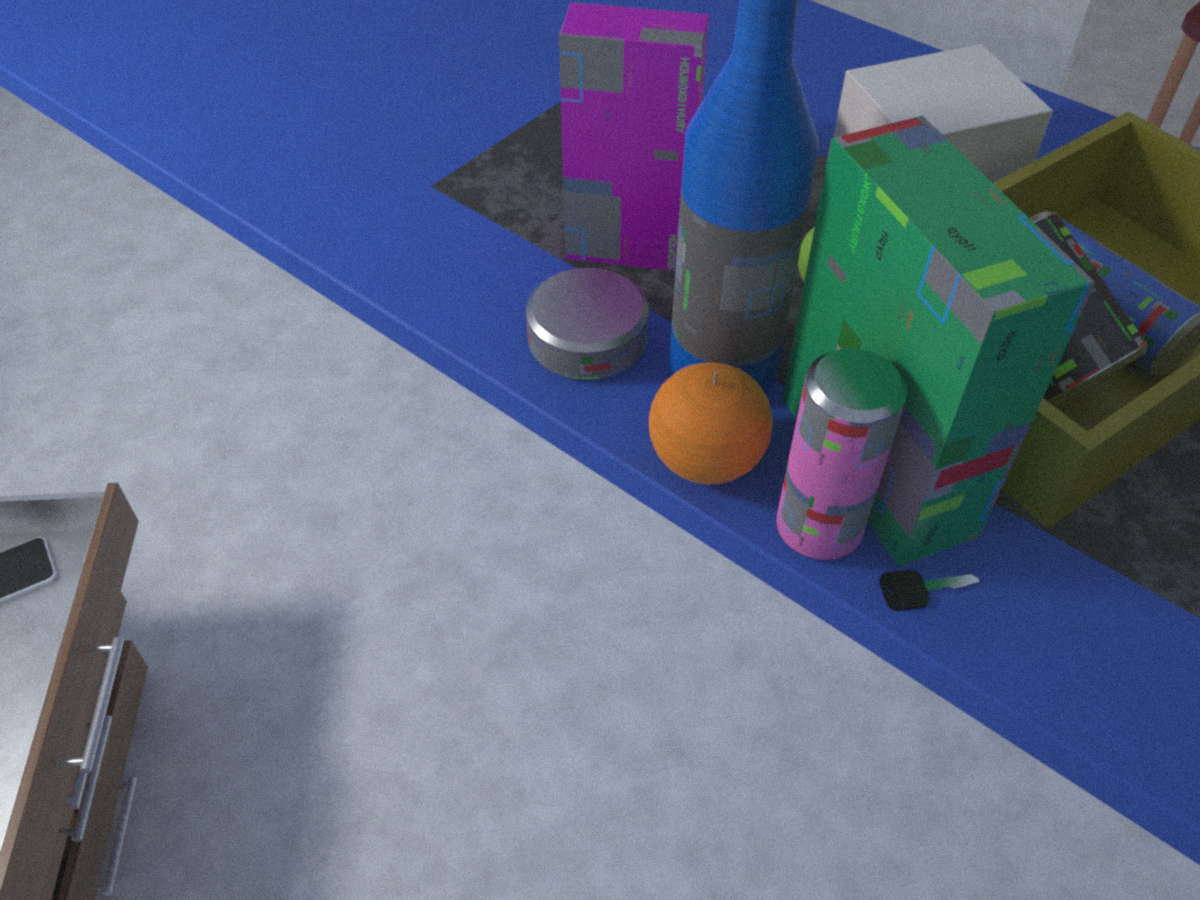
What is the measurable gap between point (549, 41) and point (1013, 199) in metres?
0.48

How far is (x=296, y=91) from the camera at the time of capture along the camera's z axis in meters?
0.99

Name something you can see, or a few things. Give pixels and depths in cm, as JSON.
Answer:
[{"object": "can", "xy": [839, 451], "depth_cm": 58.2}]

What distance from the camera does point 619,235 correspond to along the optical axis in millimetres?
814

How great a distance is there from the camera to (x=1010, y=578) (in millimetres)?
655

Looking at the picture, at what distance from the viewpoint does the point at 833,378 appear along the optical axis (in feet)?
1.89

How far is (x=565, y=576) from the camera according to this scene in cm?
173.5

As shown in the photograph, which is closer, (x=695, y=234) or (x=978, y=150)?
(x=695, y=234)

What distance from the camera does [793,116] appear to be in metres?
0.59

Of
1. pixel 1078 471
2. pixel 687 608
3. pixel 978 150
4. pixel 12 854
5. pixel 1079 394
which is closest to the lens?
pixel 1078 471

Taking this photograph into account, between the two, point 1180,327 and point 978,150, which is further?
point 978,150

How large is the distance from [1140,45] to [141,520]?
101.45 inches

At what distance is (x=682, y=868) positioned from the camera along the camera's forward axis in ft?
4.73

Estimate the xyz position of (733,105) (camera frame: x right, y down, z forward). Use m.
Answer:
(0.071, -0.184, 0.587)

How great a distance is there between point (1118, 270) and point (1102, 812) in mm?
1019

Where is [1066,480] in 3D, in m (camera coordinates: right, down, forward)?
(0.275, 0.018, 0.647)

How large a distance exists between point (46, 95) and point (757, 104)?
72.0cm

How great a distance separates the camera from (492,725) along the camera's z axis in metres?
1.57
